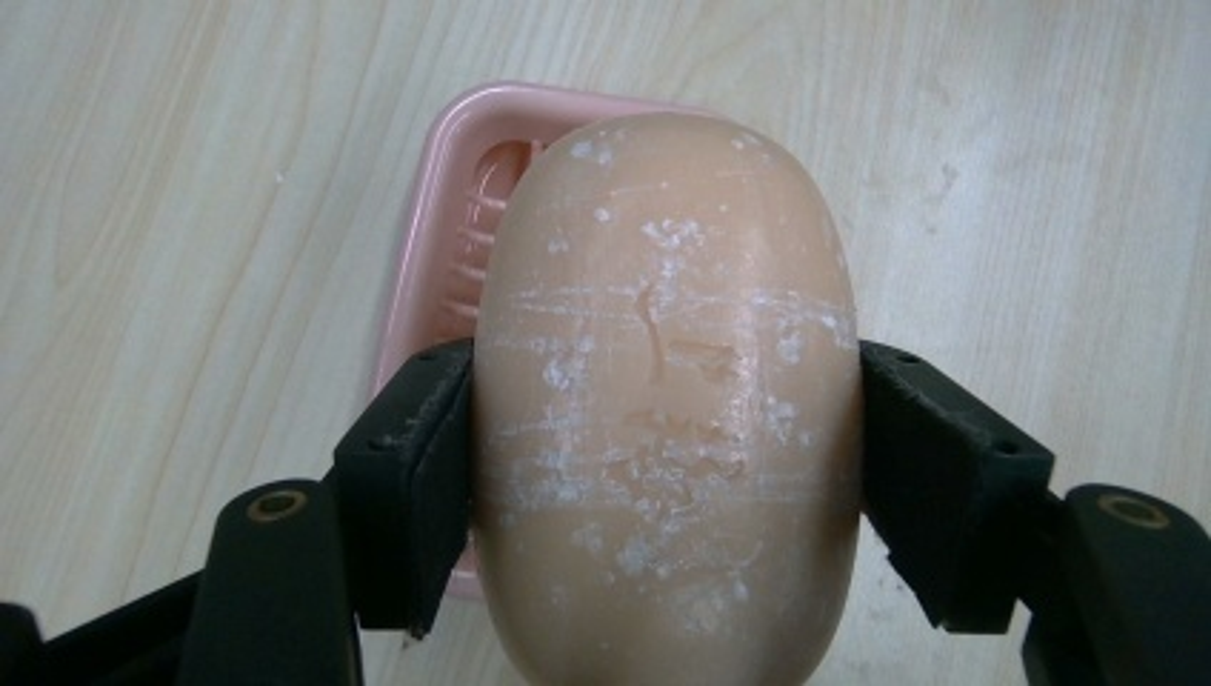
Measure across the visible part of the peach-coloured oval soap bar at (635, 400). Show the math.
Physical size ≈ 5.1 cm
Edges: (475, 400), (858, 400)
Size in the image = 858 - 475 = 383 px
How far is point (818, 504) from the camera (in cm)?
7.8
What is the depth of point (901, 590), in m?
0.165
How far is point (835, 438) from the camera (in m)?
0.081
